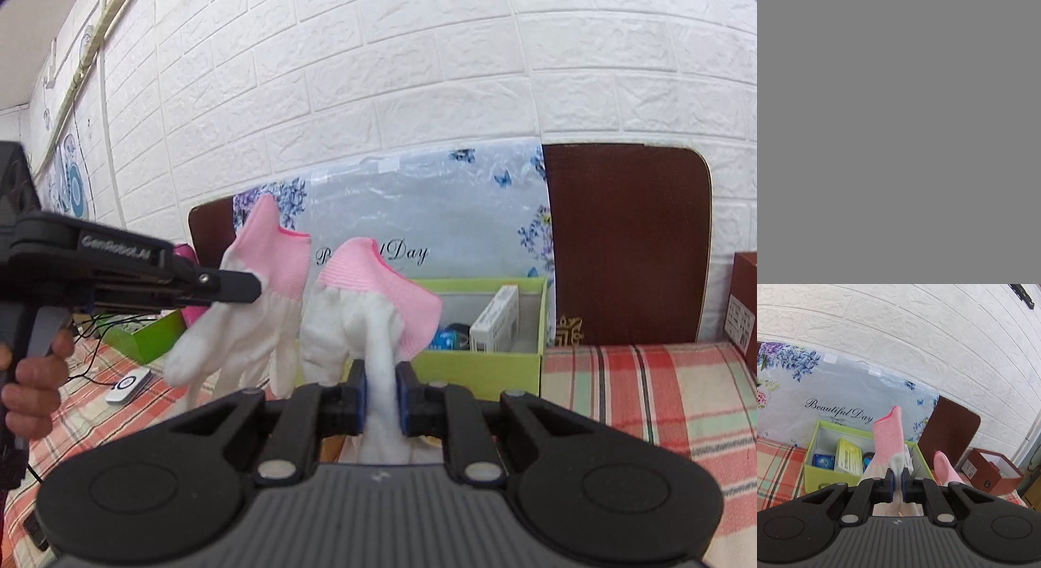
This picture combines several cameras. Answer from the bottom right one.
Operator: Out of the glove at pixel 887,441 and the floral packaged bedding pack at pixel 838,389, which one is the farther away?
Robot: The floral packaged bedding pack
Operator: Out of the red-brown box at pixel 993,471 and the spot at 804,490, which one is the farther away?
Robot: The red-brown box at pixel 993,471
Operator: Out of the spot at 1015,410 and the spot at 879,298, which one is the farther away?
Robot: The spot at 1015,410
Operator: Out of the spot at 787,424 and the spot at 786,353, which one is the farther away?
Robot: The spot at 787,424
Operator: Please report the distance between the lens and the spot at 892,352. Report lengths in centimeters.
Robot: 36.7 centimeters
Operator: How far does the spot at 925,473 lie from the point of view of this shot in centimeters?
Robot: 38.6 centimeters
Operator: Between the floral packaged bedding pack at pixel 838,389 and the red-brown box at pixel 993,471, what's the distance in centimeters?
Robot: 54.8 centimeters
